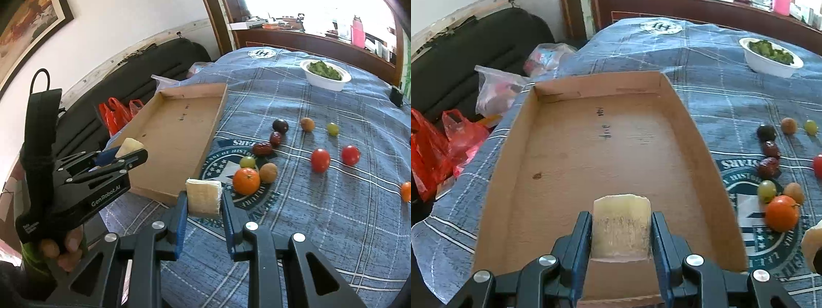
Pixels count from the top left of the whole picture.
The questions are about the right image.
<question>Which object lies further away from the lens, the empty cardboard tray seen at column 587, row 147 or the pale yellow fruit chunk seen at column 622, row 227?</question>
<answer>That's the empty cardboard tray.</answer>
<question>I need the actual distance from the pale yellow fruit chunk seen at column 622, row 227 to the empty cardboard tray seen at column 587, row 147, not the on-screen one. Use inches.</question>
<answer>~6.6in</answer>
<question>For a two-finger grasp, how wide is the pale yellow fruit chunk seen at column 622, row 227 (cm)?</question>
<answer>Around 2.8cm across.</answer>
